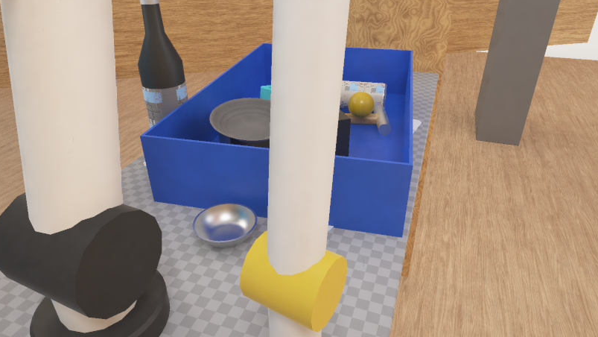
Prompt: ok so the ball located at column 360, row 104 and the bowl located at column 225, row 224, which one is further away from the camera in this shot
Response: The ball

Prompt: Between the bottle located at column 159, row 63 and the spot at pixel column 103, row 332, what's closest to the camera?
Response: The spot at pixel column 103, row 332

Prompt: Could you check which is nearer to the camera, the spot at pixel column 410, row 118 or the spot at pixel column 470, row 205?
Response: The spot at pixel column 410, row 118

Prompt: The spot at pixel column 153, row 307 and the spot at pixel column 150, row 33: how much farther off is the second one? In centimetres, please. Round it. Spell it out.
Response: Twenty-three centimetres

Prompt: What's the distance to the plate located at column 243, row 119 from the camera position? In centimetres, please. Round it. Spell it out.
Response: Seventy-three centimetres

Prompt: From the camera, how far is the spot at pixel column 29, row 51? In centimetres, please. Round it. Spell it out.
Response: Thirty-one centimetres

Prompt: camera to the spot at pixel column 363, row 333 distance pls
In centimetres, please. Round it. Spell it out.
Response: Forty-five centimetres

